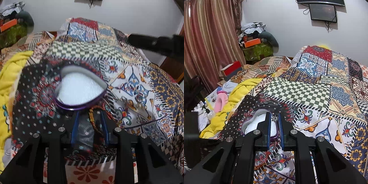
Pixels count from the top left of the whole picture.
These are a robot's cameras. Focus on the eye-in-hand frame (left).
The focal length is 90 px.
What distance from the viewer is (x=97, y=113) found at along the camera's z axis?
15.7 cm

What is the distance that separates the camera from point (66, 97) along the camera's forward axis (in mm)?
144

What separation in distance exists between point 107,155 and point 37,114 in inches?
6.14

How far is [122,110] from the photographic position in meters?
0.180

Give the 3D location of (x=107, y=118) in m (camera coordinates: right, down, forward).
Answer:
(0.019, 0.033, 0.101)

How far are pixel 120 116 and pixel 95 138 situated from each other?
7.0 cm

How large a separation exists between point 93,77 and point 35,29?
1.698 metres

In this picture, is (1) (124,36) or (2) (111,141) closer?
(2) (111,141)

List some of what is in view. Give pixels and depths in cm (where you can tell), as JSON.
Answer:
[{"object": "red-and-gold braided cord bracelet", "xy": [92, 120]}, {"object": "patchwork bedspread", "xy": [140, 87], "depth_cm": 24.7}]

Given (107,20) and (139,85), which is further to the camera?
(107,20)

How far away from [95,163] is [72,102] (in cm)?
10.9

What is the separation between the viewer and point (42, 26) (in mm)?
1001

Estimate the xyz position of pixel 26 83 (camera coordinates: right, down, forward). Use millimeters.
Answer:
(-173, -23, 180)

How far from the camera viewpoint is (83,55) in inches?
10.01

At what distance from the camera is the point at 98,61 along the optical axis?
251mm

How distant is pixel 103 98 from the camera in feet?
0.606

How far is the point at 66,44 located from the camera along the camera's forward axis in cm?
26.4

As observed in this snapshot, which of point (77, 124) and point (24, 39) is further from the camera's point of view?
point (24, 39)
